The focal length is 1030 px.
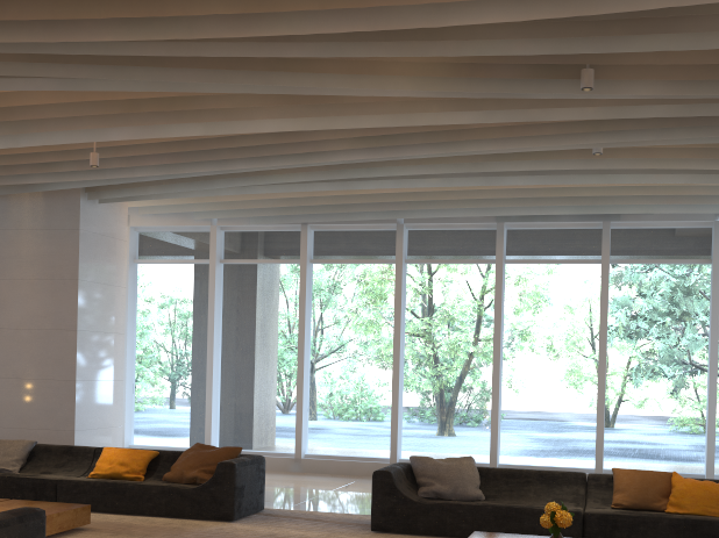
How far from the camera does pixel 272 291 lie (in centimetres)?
1493

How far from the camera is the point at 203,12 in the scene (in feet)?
20.7

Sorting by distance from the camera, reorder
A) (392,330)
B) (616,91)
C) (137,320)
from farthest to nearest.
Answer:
(137,320) → (392,330) → (616,91)

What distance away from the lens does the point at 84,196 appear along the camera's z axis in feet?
42.5

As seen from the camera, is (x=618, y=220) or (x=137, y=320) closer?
(x=618, y=220)

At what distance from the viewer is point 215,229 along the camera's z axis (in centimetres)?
1500

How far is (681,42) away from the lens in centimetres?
647

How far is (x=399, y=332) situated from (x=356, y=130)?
490 cm

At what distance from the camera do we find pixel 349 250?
1470 cm

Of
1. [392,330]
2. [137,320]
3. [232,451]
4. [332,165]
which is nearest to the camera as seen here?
[232,451]

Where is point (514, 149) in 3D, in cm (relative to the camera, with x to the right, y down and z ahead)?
(140, -107, 950)

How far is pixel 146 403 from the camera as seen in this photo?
1527 cm

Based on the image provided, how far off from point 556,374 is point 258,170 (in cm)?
538

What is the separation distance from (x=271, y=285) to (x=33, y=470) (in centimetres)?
514

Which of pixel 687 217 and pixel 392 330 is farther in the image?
pixel 392 330

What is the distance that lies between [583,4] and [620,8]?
21cm

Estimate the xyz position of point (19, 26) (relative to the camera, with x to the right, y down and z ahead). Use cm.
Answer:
(-213, -151, 665)

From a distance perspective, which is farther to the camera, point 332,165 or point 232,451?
point 332,165

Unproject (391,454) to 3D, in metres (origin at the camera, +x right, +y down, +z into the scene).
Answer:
(0.44, 2.56, 14.03)

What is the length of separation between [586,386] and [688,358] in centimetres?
133

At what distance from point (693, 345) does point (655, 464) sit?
162 cm

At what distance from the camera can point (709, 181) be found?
10777mm

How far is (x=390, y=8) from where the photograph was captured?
20.4ft
